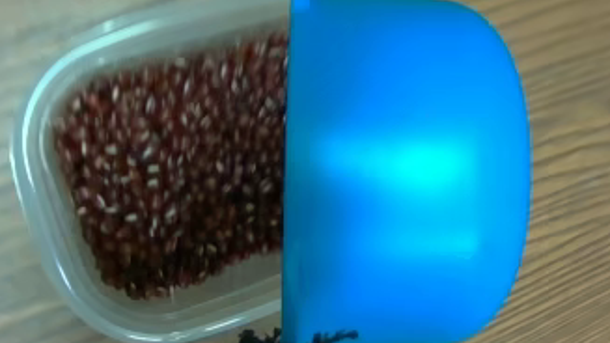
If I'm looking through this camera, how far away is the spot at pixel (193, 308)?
Approximately 24 centimeters.
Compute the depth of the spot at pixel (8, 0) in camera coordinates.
I'd estimate 26 centimeters.
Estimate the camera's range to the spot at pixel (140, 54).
I'd say 22 centimeters.
